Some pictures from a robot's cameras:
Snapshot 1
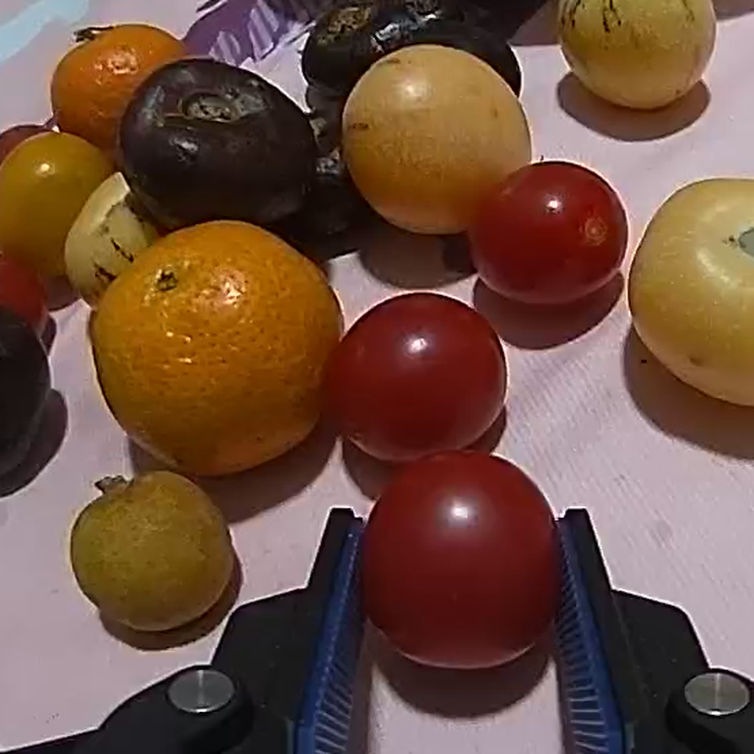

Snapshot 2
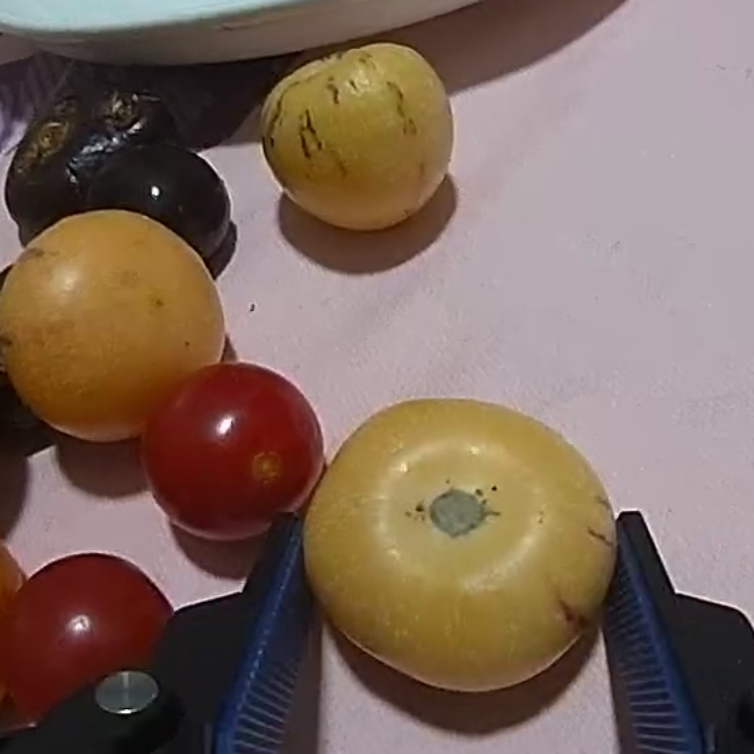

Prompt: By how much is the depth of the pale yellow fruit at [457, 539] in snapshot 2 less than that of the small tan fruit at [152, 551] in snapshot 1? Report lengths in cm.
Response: 2.0 centimetres.

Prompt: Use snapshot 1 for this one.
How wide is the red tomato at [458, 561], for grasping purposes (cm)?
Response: 2.7 centimetres.

